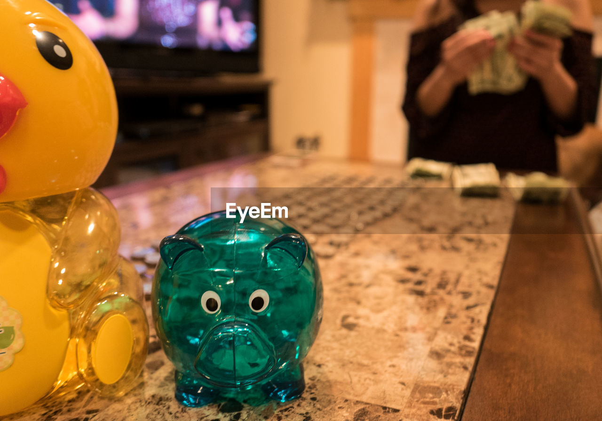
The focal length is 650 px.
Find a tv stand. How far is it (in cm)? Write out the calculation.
Position in the image: (188, 120)
Opposite edges: (118, 133), (268, 106)
Apparent span = √((268 - 118)² + (133 - 106)²) = 152 px
Real span ≈ 55.3 cm
Depth = focal length · real span / apparent span = 650 · 55.3 / 152 = 236.5 cm
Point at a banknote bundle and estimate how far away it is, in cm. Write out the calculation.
Position in the image: (500, 58)
Opposite edges: (495, 10), (498, 93)
Apparent span = √((498 - 495)² + (93 - 10)²) = 83 px
Real span ≈ 16.3 cm
Depth = focal length · real span / apparent span = 650 · 16.3 / 83 = 127.7 cm
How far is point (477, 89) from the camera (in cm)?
132.2
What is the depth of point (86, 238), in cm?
57.9
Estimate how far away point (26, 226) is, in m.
0.564
